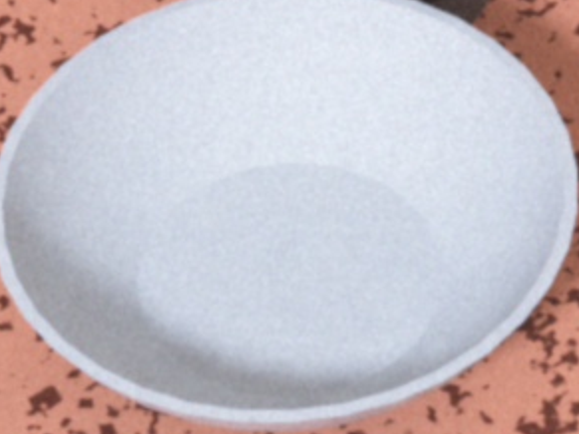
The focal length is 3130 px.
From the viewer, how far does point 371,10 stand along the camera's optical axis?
0.736 m

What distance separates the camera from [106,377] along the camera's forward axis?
0.664 meters

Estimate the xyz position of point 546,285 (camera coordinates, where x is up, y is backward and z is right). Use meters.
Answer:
(-0.015, -0.674, 0.055)

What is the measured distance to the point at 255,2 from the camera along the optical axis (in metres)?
0.739

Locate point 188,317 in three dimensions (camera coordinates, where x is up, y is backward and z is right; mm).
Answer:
(-23, -713, -23)

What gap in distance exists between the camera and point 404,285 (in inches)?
28.17

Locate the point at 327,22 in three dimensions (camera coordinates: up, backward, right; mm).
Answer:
(46, -740, 9)

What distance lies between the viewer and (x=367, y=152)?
0.740 metres

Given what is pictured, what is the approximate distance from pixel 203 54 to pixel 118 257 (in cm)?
5.5

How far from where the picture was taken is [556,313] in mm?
713

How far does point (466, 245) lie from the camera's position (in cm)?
71.7

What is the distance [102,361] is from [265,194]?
72 millimetres

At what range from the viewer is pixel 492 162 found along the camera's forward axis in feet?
2.365

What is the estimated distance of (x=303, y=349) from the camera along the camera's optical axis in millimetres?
705
